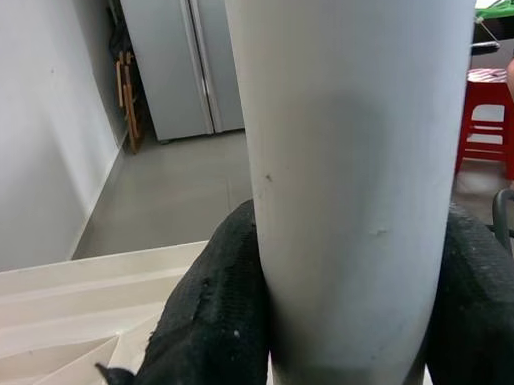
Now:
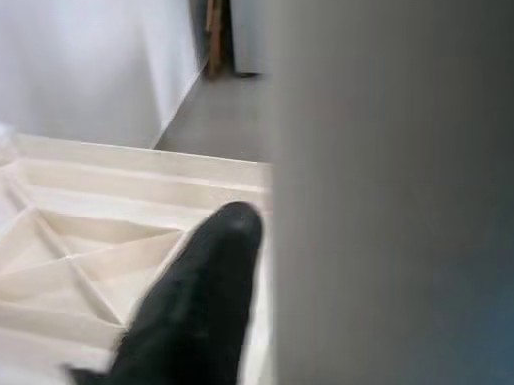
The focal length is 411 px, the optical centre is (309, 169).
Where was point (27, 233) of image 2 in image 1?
out of view
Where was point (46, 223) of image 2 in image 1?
out of view
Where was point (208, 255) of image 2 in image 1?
on the gripper
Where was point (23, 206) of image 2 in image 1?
out of view
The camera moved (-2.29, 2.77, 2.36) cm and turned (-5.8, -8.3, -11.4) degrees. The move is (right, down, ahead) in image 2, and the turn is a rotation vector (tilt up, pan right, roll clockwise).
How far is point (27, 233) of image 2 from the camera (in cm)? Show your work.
In image 1: out of view, so can't triangulate
Depth by eye ≈ 41.5 cm
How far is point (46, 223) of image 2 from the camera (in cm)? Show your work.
In image 1: out of view, so can't triangulate
Depth by eye ≈ 42.5 cm
